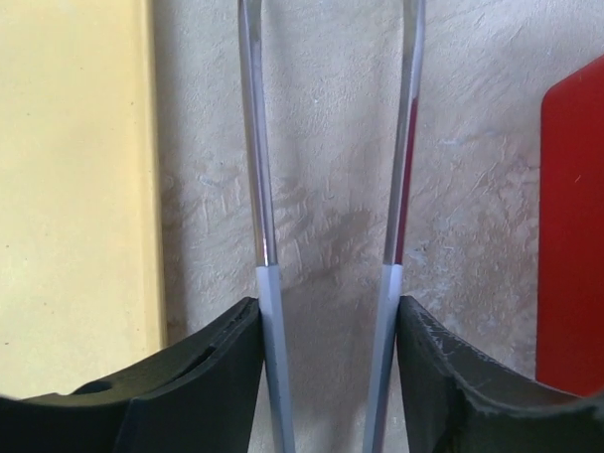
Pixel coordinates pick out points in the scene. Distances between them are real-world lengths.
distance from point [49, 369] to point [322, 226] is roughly 11 centimetres
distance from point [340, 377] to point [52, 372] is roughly 10 centimetres
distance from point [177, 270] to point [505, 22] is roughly 17 centimetres
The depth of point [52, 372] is 16 centimetres.
